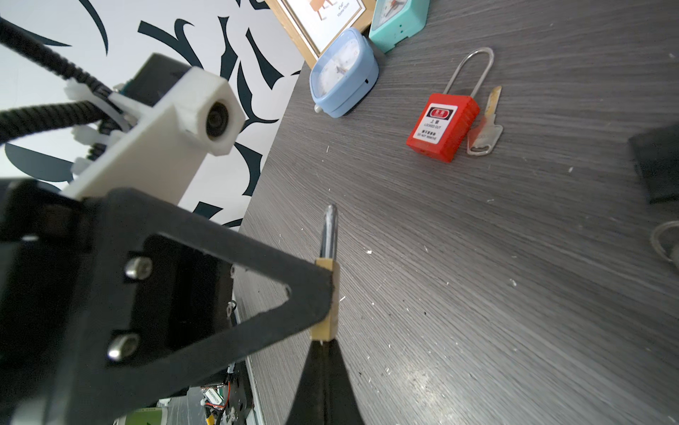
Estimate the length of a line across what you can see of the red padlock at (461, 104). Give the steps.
True span ≈ 3.1 cm
Edges: (443, 93), (478, 114)
Span in pixels = √((478 - 443)² + (114 - 93)²) = 41 px
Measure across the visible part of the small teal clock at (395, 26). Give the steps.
True span ≈ 6.1 cm
Edges: (371, 26), (424, 26)
Span in pixels = 424 - 371 = 53 px
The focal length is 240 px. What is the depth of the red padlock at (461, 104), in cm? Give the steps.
Distance = focal length · true span / span in pixels = 240 · 3.1 / 41 = 18.1 cm
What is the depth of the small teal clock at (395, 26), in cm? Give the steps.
Distance = focal length · true span / span in pixels = 240 · 6.1 / 53 = 27.6 cm
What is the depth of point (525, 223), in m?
0.150
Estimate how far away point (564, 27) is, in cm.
16.1
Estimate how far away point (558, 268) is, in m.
0.134
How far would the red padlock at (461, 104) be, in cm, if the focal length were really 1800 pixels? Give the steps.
Distance = focal length · true span / span in pixels = 1800 · 3.1 / 41 = 136.1 cm
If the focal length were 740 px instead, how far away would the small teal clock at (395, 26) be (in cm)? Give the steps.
Distance = focal length · true span / span in pixels = 740 · 6.1 / 53 = 85.2 cm
